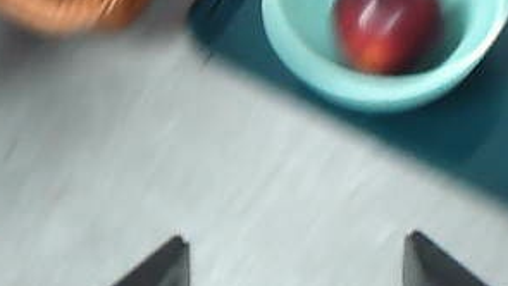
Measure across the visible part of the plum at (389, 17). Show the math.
Actual span ≈ 5.3 cm
Edge pixels: (334, 17), (441, 17)
Apparent span = 441 - 334 = 107 px
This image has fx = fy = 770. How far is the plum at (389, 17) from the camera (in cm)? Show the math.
Distance from the camera = focal length × actual span / apparent span = 770 × 5.3 / 107 = 38.1 cm
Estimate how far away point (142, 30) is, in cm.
47.0
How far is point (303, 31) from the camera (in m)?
0.410
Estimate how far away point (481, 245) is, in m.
0.376
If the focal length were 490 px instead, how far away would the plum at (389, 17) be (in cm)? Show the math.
Distance from the camera = focal length × actual span / apparent span = 490 × 5.3 / 107 = 24.3 cm
